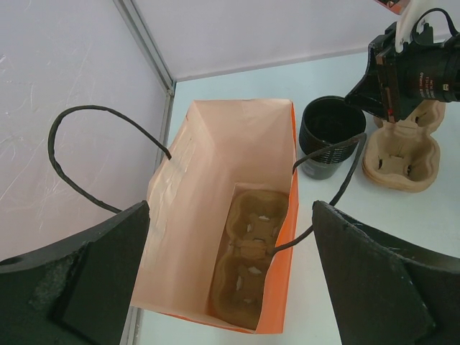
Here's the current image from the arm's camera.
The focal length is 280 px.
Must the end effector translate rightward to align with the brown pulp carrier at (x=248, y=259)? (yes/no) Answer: yes
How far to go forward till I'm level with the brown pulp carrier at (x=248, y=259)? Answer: 9.9 centimeters
